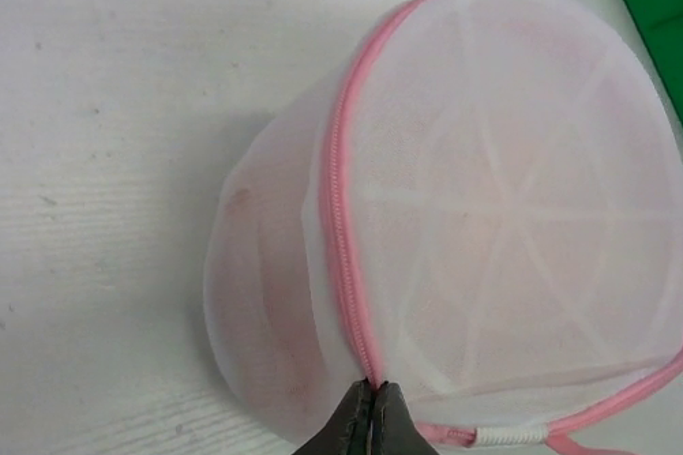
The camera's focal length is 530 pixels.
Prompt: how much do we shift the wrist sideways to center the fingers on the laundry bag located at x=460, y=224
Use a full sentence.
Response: The left/right gap between the gripper fingers and the laundry bag measures 0.9 inches to the right.

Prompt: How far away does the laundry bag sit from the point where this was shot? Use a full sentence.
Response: From the look of it, the laundry bag is 6.7 inches from the camera.

